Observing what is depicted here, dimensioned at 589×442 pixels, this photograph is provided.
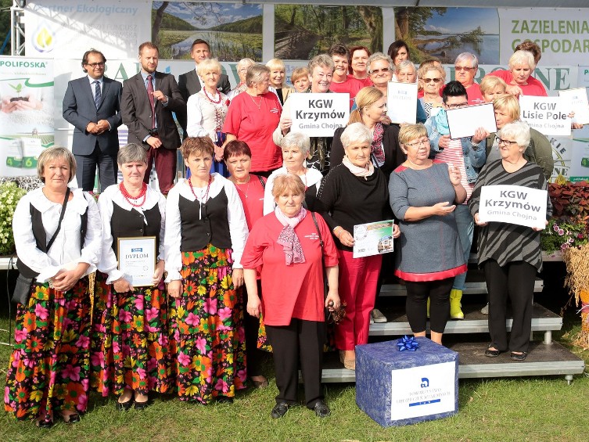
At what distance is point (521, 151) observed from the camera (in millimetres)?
4907

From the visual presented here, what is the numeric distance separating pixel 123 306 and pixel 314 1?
24.4ft

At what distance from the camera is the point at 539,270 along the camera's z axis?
16.1 ft

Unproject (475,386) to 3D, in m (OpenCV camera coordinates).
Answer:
(1.36, 1.24, 5.01)

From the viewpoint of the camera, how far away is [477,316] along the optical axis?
5.50 metres

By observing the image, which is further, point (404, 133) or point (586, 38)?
point (586, 38)

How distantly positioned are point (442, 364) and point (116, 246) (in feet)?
7.60

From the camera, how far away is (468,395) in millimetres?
4860

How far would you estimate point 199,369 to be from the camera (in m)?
4.67

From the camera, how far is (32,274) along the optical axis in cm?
423

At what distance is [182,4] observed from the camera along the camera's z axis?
10.4m

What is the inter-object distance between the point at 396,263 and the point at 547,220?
1.15 metres

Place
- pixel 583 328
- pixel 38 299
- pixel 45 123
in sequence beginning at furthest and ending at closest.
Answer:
pixel 45 123 → pixel 583 328 → pixel 38 299

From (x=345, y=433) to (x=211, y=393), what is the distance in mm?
1004

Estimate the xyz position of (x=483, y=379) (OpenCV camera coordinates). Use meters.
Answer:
(1.45, 1.22, 5.15)

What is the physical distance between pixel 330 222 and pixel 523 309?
1631 mm

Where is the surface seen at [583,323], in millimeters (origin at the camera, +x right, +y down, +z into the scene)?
(2586, 916, 5958)

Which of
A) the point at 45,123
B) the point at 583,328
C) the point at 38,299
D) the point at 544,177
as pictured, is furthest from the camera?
the point at 45,123

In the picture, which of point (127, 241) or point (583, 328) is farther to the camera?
point (583, 328)

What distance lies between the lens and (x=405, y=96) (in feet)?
18.0

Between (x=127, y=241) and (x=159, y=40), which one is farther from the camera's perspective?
(x=159, y=40)

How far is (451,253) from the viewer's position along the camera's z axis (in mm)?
4811

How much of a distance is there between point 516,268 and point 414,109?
154 cm
